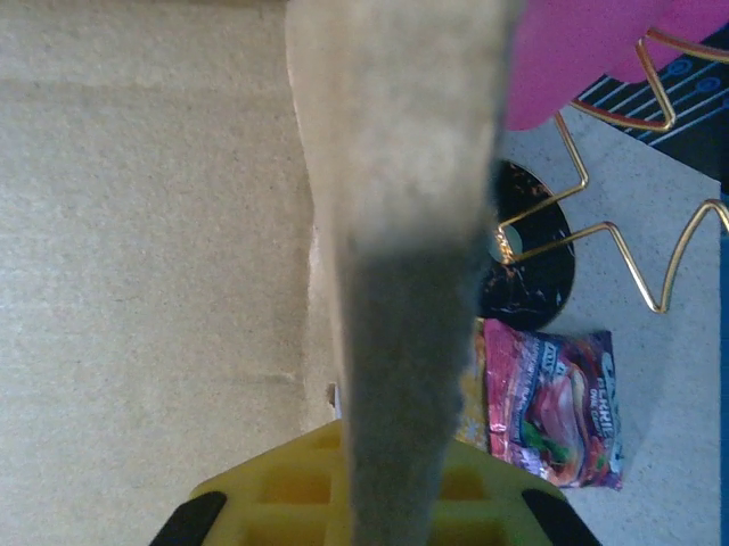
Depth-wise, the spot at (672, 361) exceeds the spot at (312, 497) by 14.6 inches.
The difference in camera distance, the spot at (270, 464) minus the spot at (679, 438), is -13.9 inches.
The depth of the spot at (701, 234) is 19.4 inches.
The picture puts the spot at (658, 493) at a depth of 15.8 inches.
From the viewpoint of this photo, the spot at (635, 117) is 18.1 inches away.
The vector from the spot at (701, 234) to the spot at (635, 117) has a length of 6.1 inches.
